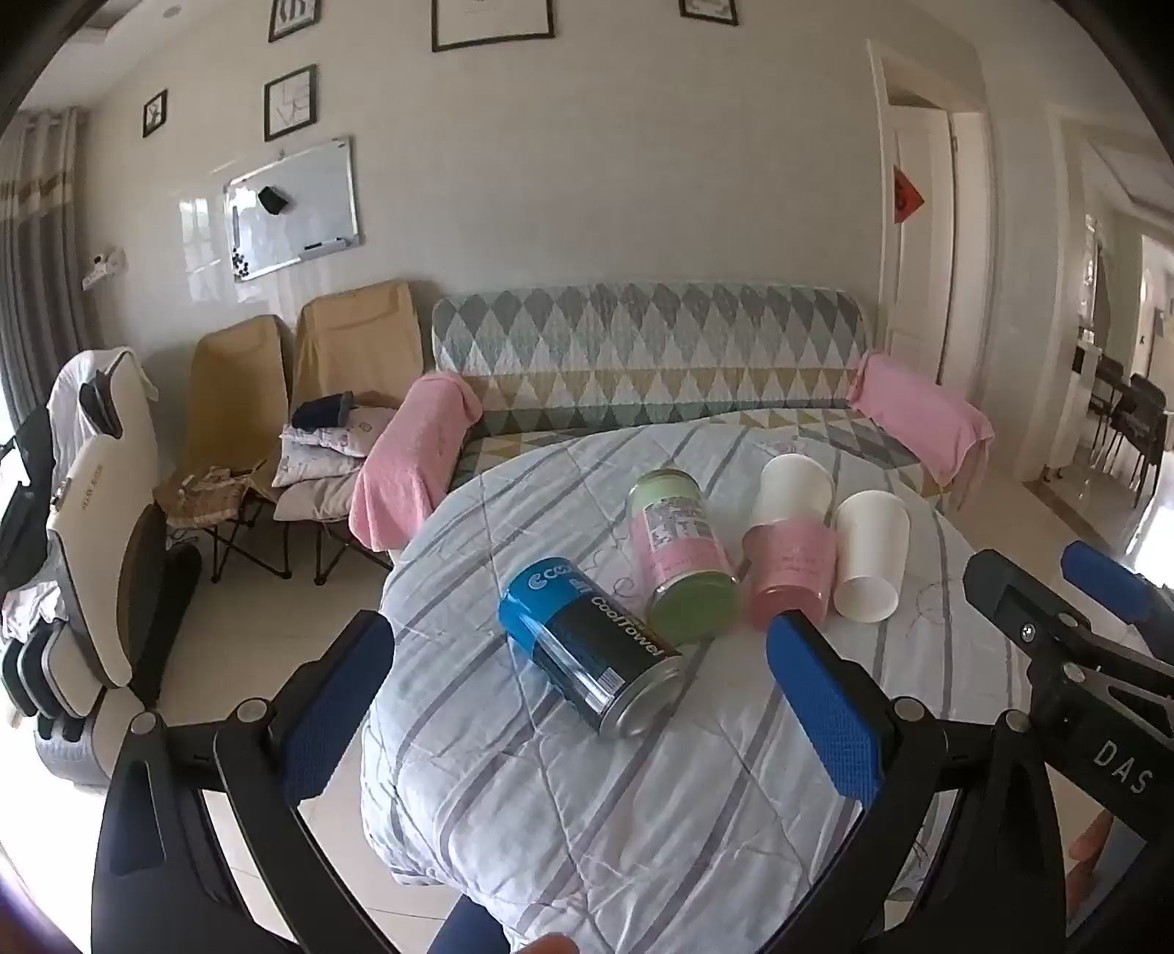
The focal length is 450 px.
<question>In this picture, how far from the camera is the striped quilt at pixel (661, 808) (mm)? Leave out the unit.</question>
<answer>190</answer>
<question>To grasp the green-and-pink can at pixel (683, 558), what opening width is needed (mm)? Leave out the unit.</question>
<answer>58</answer>
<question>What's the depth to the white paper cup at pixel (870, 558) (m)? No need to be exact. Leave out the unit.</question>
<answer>0.27</answer>
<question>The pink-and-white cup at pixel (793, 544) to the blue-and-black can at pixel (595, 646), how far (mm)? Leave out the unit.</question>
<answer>161</answer>
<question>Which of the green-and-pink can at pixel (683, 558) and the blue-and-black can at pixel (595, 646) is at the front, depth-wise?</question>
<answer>blue-and-black can</answer>
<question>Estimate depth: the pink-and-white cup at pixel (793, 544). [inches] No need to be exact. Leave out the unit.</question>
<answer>11</answer>
